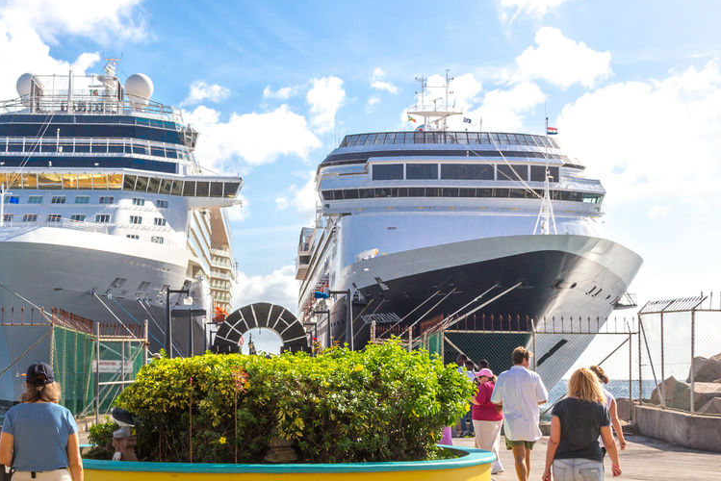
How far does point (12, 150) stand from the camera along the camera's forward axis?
116ft

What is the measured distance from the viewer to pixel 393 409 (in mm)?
7743

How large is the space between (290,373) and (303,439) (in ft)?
1.84

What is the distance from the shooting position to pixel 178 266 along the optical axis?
105 ft

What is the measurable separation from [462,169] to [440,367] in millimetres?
28018

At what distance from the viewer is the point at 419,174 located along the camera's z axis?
1435 inches

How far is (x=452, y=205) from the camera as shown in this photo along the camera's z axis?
35.8 meters

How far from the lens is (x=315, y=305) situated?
1691 inches

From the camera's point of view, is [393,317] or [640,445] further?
[393,317]

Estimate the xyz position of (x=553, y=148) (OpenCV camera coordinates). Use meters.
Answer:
(8.01, -3.81, 38.92)

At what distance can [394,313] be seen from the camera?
31.1 meters

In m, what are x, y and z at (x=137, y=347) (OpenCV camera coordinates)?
(-6.03, 2.90, 23.40)

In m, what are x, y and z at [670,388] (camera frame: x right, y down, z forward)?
(6.78, 3.30, 20.50)

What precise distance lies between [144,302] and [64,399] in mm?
14654

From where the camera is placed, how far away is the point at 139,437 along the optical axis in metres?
7.64

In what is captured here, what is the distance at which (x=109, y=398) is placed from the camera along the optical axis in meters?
18.9

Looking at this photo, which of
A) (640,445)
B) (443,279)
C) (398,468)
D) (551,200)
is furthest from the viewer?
(551,200)

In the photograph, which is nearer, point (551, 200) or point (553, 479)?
point (553, 479)

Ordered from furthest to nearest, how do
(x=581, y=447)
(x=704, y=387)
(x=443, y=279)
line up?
(x=443, y=279) > (x=704, y=387) > (x=581, y=447)

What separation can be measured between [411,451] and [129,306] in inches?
961

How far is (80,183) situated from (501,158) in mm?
16847

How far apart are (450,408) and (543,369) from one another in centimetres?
2604

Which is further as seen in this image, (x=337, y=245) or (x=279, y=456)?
(x=337, y=245)
